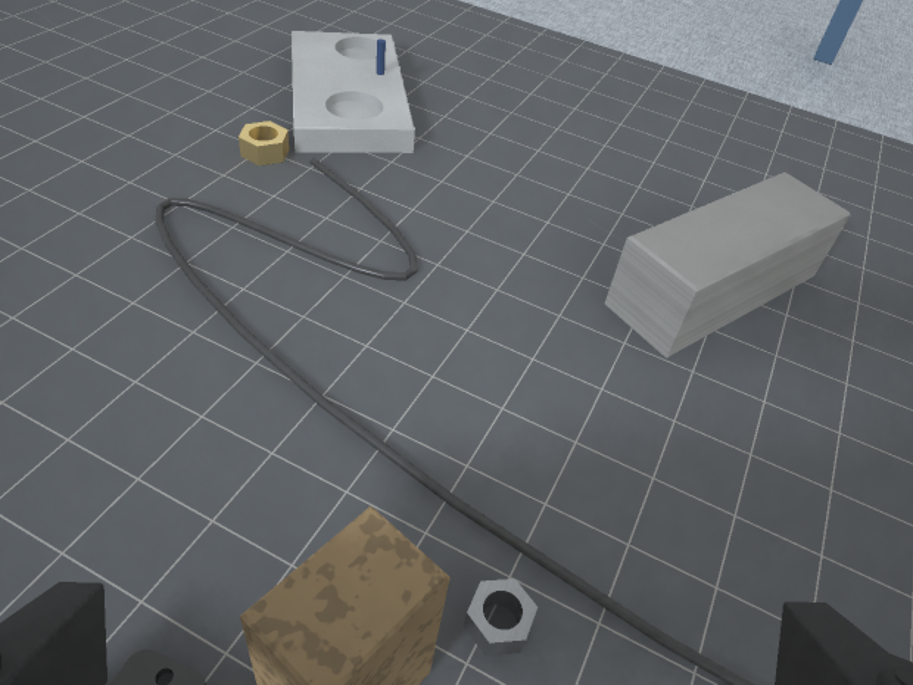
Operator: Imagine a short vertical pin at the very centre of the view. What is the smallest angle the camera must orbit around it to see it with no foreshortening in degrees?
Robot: 46
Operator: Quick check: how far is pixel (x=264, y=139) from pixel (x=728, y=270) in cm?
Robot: 21
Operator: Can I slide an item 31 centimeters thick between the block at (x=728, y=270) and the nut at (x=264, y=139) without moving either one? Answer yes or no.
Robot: No
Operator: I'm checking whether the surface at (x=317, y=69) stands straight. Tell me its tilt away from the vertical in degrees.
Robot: 90
